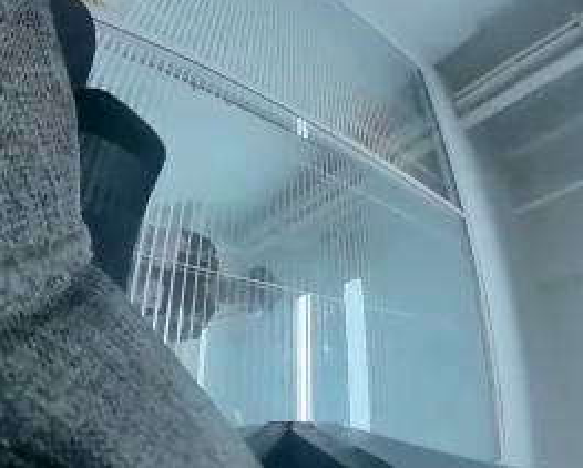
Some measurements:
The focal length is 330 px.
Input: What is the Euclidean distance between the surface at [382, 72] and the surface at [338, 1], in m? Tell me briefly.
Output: 0.49 meters
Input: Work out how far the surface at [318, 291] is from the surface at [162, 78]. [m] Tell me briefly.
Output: About 0.65 meters apart.
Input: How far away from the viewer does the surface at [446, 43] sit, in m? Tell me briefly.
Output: 1.97 meters from the camera.
